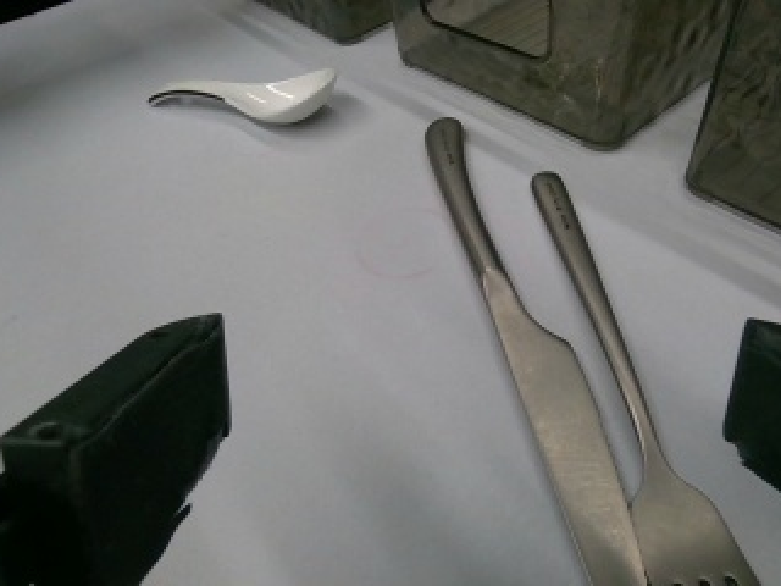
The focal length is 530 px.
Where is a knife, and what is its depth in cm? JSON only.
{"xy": [552, 389], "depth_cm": 15.9}
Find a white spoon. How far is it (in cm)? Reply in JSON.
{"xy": [279, 103], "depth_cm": 27.6}
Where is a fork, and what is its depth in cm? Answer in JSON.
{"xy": [694, 555], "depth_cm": 12.4}
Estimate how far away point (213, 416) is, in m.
0.08
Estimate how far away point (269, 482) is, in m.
0.15
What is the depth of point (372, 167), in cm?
24.7
